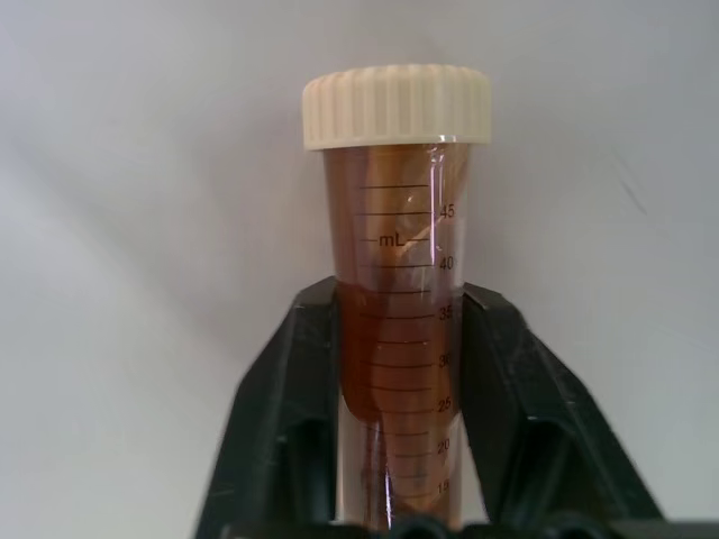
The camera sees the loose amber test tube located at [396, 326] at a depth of 8.2 cm.
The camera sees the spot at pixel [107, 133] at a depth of 9.4 cm.
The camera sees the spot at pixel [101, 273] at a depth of 10.2 cm.
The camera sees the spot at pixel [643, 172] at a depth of 9.6 cm.
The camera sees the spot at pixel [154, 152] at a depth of 9.4 cm.
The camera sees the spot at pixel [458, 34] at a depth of 8.1 cm.
